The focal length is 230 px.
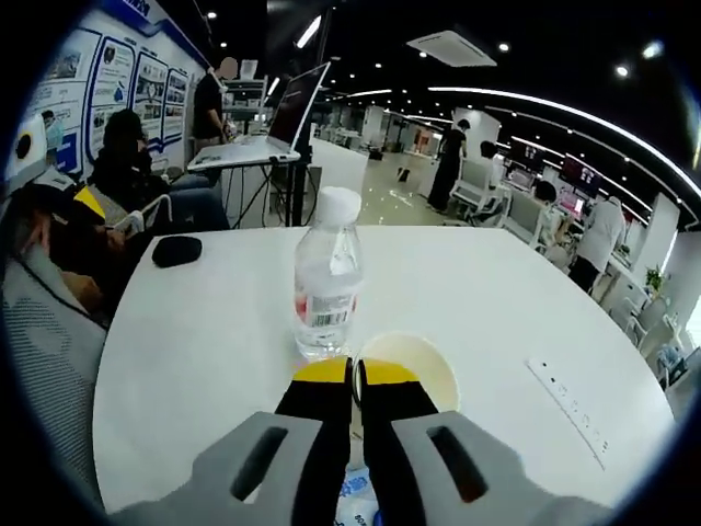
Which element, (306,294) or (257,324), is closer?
(306,294)

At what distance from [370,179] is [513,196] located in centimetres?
316.0

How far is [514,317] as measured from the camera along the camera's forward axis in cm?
35.3

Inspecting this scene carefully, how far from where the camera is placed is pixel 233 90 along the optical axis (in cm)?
332.5

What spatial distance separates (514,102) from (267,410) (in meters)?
6.12

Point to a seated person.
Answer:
(121, 164)

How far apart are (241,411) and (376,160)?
599.5 centimetres

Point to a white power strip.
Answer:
[567,406]

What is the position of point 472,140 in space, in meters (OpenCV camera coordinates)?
(2.877, -2.881, 4.633)

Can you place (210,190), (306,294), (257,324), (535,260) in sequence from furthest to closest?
(210,190), (535,260), (257,324), (306,294)

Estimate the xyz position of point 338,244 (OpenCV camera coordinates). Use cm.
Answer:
(-1.2, -1.0, 17.6)

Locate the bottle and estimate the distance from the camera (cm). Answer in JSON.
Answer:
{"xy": [325, 277], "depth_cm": 17.8}

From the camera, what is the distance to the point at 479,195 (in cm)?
246.8

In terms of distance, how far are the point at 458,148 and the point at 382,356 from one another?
3.67 m

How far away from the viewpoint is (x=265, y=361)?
0.719ft

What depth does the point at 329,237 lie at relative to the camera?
0.17 metres

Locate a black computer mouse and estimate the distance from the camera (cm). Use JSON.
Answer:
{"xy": [176, 251], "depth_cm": 30.7}

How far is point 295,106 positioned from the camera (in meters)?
0.51

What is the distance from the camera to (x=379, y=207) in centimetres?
318.5

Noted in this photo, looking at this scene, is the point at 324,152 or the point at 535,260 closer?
the point at 535,260

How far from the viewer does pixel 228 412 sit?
0.16 m
